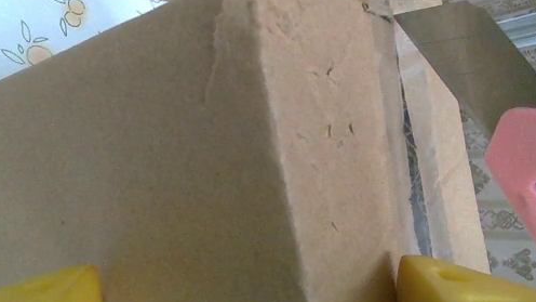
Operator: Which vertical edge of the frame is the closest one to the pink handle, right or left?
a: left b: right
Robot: b: right
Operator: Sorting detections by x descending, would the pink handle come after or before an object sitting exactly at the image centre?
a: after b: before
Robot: b: before
